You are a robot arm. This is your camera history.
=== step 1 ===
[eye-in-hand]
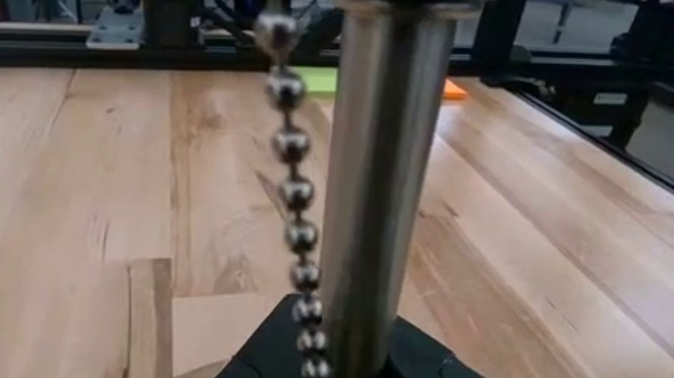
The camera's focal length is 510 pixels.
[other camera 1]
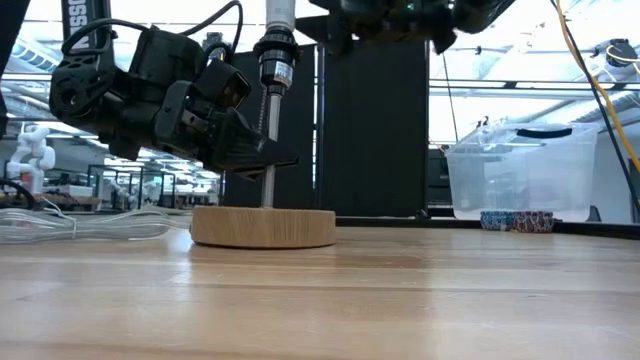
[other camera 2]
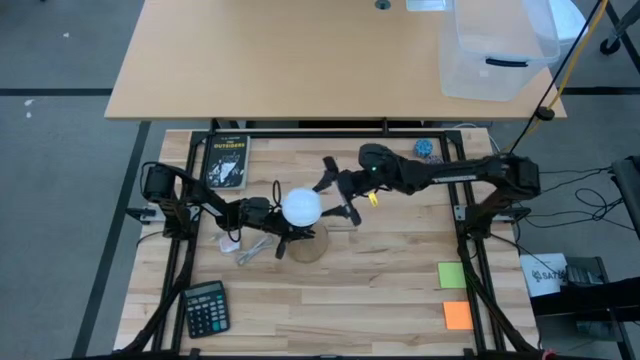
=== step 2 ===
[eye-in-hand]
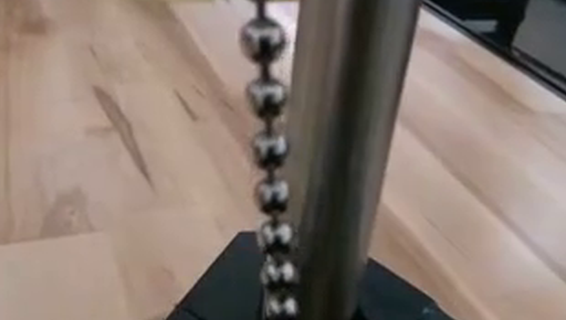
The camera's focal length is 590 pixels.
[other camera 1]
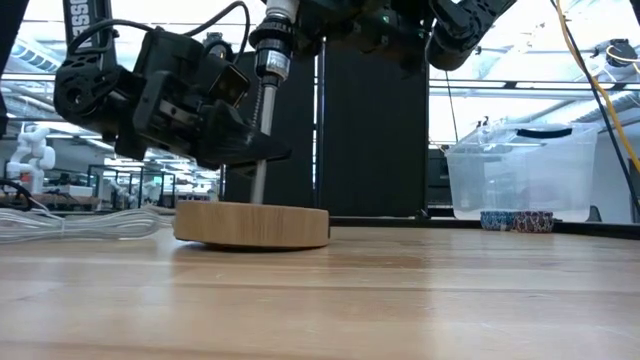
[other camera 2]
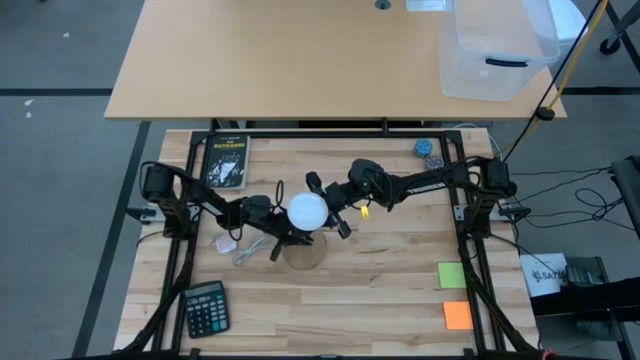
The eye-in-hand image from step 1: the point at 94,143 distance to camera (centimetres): 32
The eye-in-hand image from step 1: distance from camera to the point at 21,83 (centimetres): 40
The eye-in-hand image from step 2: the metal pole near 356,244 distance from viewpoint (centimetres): 7
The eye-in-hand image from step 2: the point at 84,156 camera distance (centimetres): 25
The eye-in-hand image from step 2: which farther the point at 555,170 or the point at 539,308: point at 555,170
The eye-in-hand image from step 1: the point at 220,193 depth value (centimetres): 30
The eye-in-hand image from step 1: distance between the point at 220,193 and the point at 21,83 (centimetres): 23
